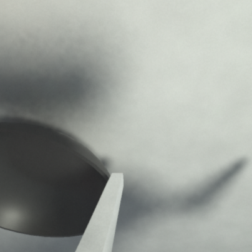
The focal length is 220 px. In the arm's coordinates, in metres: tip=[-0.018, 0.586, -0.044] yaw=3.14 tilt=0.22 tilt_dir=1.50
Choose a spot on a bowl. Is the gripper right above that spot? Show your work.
Bowl: at (27, 179)
Spot straight below the gripper: (194, 139)
Error right in the image: about -0.146 m
Error up in the image: about -0.048 m
Image right, in the arm's axes = (cos(yaw), sin(yaw)) = (cos(3.14), sin(3.14)) = (-1.000, 0.002)
Image up, in the arm's axes = (-sin(yaw), cos(yaw)) = (-0.002, -1.000)
Move = error right * image right + error up * image up = -0.146 * (-1.000, 0.002) + (-0.048) * (-0.002, -1.000) = (0.146, 0.048) m
New position = tip + move = (-0.018, 0.586) + (0.146, 0.048) = (0.128, 0.634) m
Length of the move = sqrt(0.146^2 + 0.048^2) = 0.154 m
Lined up (within 0.02 m)? 0.154 >= 0.02, so no
